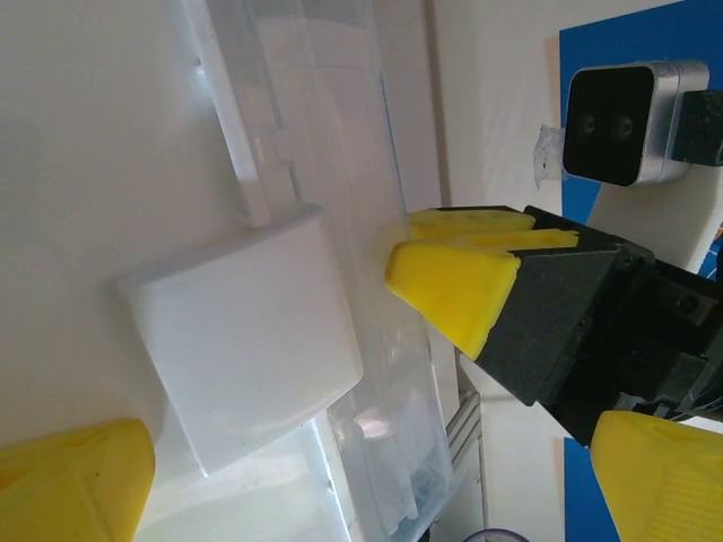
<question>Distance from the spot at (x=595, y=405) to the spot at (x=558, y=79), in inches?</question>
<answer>Just about 19.1 inches.</answer>
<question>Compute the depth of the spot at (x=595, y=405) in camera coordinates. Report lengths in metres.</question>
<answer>I'd say 0.146 metres.</answer>
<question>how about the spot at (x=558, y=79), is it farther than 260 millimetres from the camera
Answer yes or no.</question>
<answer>yes</answer>
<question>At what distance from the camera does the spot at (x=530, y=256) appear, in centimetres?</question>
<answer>13.1 centimetres or so.</answer>
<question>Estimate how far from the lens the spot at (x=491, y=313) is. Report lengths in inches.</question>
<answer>It's 5.3 inches away.</answer>
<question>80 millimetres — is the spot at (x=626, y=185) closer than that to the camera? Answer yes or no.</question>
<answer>no</answer>
